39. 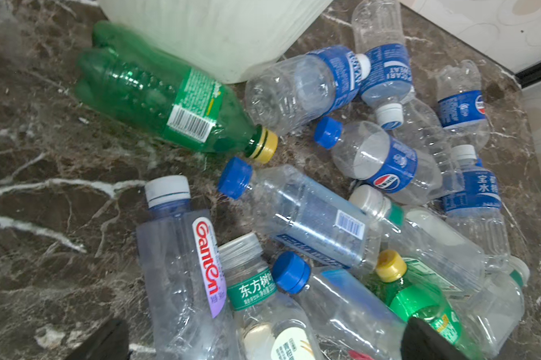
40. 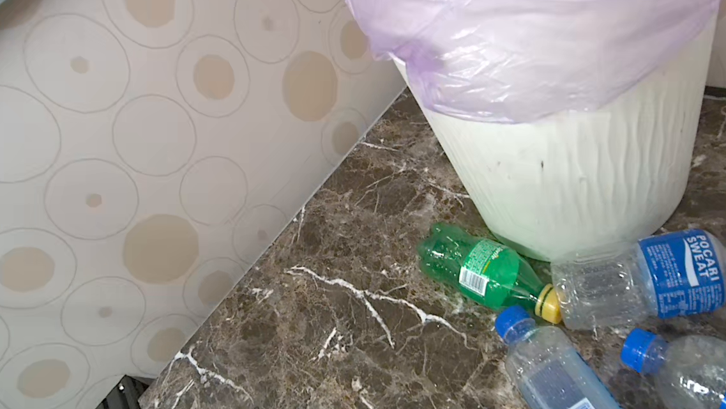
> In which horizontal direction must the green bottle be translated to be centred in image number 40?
left
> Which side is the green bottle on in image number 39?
left
